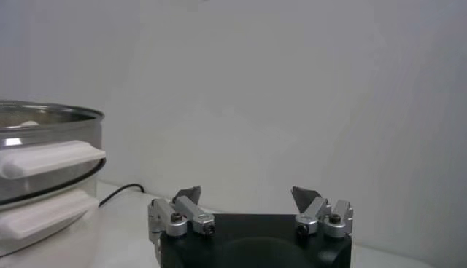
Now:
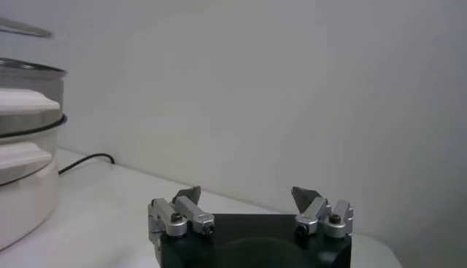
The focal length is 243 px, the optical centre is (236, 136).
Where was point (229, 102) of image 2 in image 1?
[256, 126]
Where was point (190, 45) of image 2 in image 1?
[214, 73]
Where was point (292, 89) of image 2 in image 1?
[320, 110]
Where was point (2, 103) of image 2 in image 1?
[60, 160]
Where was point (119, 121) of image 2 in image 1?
[148, 150]
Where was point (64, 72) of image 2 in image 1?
[102, 116]
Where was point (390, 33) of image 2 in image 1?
[420, 47]
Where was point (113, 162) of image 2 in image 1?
[143, 191]
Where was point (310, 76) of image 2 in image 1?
[338, 95]
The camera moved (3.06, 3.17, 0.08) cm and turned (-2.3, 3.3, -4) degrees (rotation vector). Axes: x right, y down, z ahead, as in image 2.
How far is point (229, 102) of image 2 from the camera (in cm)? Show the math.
In image 1: (256, 126)
Lens distortion: small
Corrected for the turn = (256, 126) rotated by (2.3, -3.3, 4) degrees = (243, 117)
Disparity in y = 117 - 102 = 15 px
Pixels from centre = 117 - 136 = -19 px
Depth = (focal length * move down - pixels from centre * move ahead) / disparity = (243 * 3.17 - (-19) * 0.08) / 15 = (770.31 - (-1.52)) / 15 = 771.83 / 15 = 51.5 cm
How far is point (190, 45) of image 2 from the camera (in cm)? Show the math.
In image 1: (214, 73)
Lens distortion: small
Corrected for the turn = (214, 73) rotated by (2.3, -3.3, 4) degrees = (204, 60)
Disparity in y = 60 - 45 = 15 px
Pixels from centre = 60 - 136 = -76 px
Depth = (focal length * move down - pixels from centre * move ahead) / disparity = (243 * 3.17 - (-76) * 0.08) / 15 = (770.31 - (-6.08)) / 15 = 776.39 / 15 = 51.8 cm
